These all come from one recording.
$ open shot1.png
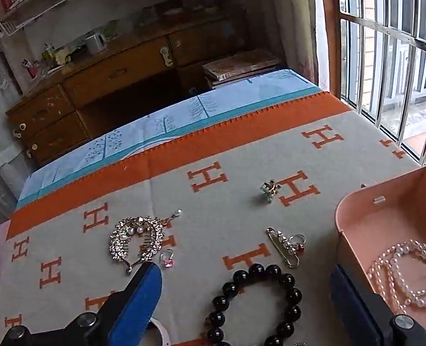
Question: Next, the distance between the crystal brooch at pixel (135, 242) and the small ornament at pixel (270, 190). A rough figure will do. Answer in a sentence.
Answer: The crystal brooch at pixel (135, 242) and the small ornament at pixel (270, 190) sit about 172 millimeters from each other.

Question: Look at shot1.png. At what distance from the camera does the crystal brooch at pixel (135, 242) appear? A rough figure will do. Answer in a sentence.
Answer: Looking through the camera, the crystal brooch at pixel (135, 242) is about 310 millimeters away.

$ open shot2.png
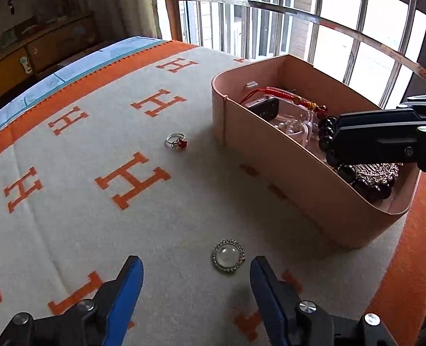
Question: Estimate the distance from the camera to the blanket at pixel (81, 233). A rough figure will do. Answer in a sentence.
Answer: Along the camera's viewing axis, the blanket at pixel (81, 233) is 144 millimeters out.

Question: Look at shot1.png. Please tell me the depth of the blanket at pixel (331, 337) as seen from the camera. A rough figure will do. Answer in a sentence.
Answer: The estimated depth of the blanket at pixel (331, 337) from the camera is 176 millimeters.

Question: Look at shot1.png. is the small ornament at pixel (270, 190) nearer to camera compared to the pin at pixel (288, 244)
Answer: no

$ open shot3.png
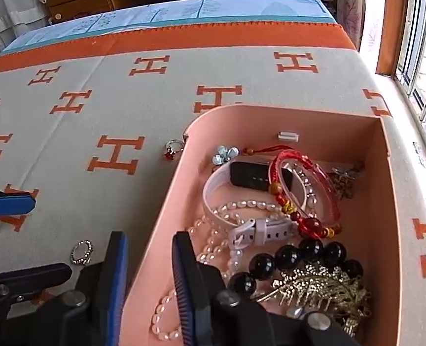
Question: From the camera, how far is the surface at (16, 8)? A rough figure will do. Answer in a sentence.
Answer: The camera's distance to the surface at (16, 8) comes out to 1043 millimeters.

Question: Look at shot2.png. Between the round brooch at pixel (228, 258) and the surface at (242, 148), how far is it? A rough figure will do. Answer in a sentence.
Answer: The distance separating the surface at (242, 148) and the round brooch at pixel (228, 258) is roughly 85 millimeters.

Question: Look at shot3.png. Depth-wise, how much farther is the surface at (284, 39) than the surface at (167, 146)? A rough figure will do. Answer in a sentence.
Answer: Measured from the camera, the surface at (284, 39) sits behind the surface at (167, 146) by 111 millimeters.

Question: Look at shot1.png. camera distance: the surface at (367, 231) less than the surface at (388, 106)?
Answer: yes

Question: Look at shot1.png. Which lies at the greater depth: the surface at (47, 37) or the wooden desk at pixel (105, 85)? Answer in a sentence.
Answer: Checking the surface at (47, 37) against the wooden desk at pixel (105, 85), the farther from the camera turns out to be the surface at (47, 37).

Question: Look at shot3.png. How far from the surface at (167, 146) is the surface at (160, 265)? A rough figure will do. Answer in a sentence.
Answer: As the crow flies, the surface at (160, 265) to the surface at (167, 146) is 114 millimeters.

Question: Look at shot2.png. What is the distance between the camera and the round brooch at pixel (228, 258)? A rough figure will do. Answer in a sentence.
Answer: Looking through the camera, the round brooch at pixel (228, 258) is about 134 millimeters away.

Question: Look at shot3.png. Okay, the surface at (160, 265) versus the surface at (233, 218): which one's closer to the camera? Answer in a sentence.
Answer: Between the surface at (160, 265) and the surface at (233, 218), the one closer to the camera is the surface at (160, 265).

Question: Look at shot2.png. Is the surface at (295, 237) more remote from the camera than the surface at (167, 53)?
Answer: no

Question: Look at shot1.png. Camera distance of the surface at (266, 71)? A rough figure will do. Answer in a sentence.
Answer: Looking through the camera, the surface at (266, 71) is about 904 millimeters away.

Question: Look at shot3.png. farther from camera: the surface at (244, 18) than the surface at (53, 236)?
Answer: yes

